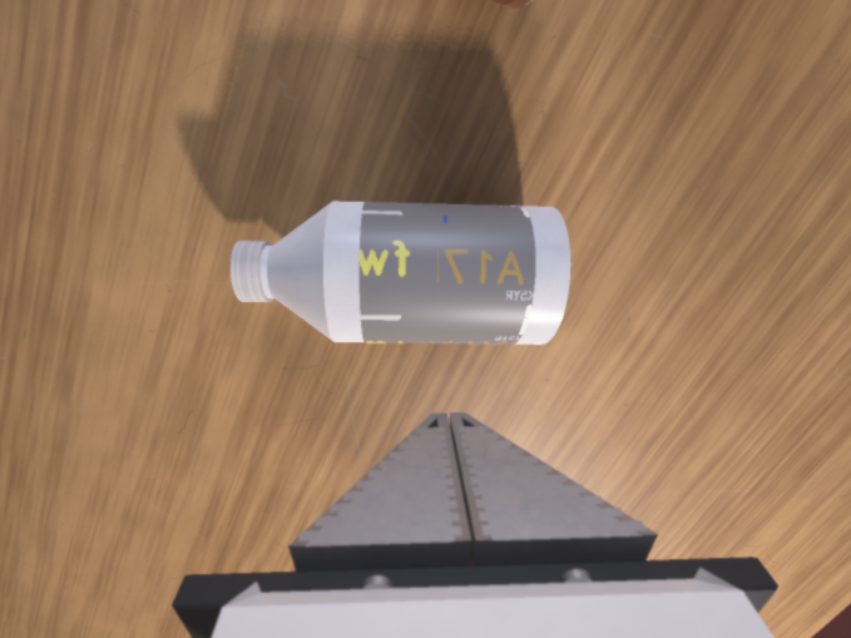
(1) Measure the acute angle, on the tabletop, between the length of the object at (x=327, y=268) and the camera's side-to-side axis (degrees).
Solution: around 2 deg
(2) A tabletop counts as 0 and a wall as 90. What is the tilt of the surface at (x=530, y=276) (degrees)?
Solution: around 13 deg
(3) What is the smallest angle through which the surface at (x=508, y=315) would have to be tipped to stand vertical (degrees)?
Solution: around 72 deg
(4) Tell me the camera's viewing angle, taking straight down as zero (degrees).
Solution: around 19 deg
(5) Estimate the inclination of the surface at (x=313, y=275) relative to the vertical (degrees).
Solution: around 53 deg
